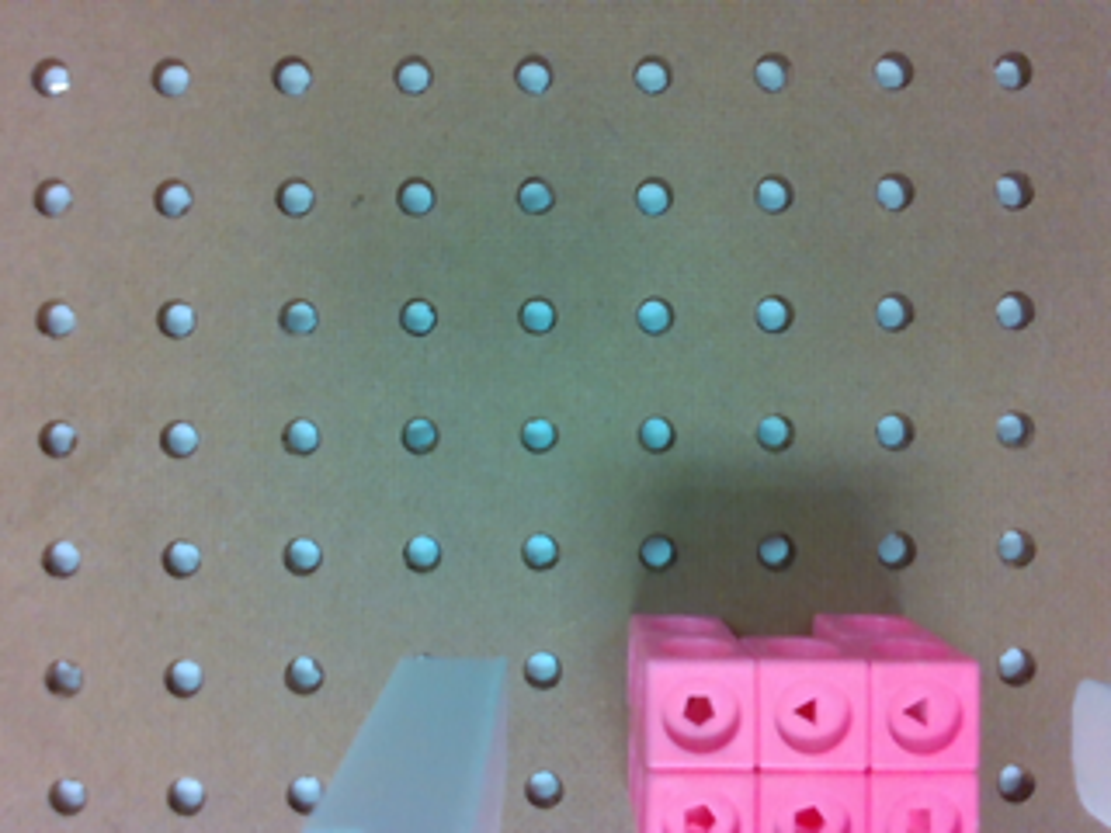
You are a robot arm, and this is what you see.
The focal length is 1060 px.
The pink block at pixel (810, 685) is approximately 1.8 cm in width.
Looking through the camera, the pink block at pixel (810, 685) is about 18.3 cm away.
